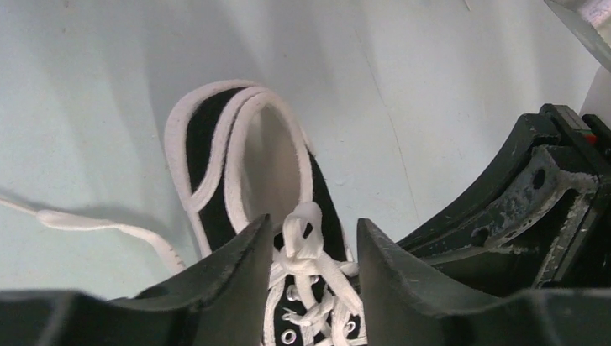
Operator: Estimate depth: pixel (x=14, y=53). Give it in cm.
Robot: 19.3cm
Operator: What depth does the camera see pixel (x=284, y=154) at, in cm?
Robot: 18.6cm
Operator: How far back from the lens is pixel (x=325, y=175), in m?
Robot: 0.272m
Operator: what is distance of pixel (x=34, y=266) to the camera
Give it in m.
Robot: 0.196m
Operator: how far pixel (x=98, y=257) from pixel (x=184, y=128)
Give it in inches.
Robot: 3.7in
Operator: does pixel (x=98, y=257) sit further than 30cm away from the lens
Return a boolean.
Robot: false
